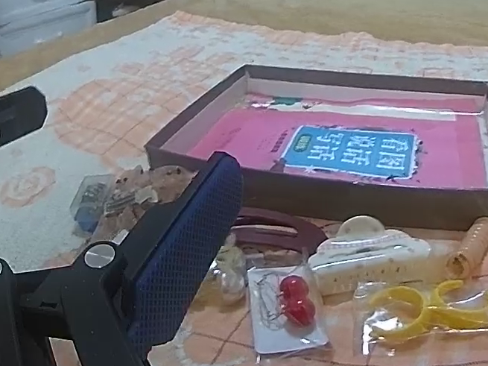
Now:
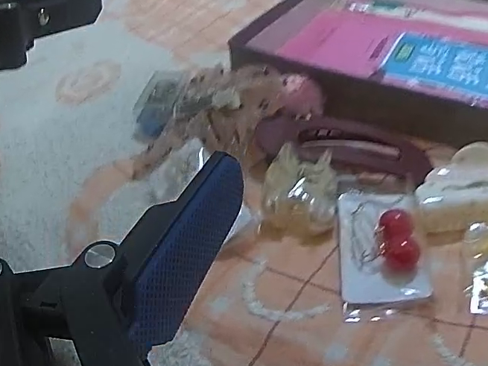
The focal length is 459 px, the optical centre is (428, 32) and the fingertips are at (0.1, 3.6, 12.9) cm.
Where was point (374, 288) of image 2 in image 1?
[280, 341]
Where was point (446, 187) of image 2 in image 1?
[335, 255]
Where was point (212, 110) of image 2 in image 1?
[136, 205]
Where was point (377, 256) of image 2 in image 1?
[280, 315]
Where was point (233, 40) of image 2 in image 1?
[149, 144]
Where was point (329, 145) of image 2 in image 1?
[235, 229]
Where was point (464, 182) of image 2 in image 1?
[351, 249]
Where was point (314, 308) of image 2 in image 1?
[233, 360]
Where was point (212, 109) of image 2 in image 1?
[136, 204]
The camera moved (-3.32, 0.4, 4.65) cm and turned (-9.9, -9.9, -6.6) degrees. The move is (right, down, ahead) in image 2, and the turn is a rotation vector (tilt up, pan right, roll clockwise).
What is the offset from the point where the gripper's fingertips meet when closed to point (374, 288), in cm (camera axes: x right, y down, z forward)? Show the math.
Match in image 1: (280, 341)
Lens distortion: too large to triangulate
Depth by eye: about 17.9 cm
Right of the camera: about -2.4 cm
Down from the camera: about 11.3 cm
Offset = (right, down, depth) - fingertips = (-2.4, 11.3, 17.9) - (0.1, 3.6, 12.9) = (-2.5, 7.7, 5.0) cm
If I closed now, would that point be between the fingertips? no
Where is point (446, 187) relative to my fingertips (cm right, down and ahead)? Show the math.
Match in image 1: (335, 255)
Lens distortion: too large to triangulate
Depth by eye: about 22.7 cm
Right of the camera: about 1.0 cm
Down from the camera: about 8.0 cm
Offset = (right, down, depth) - fingertips = (1.0, 8.0, 22.7) - (0.1, 3.6, 12.9) = (0.9, 4.4, 9.8) cm
If I closed now, would that point be between the fingertips? no
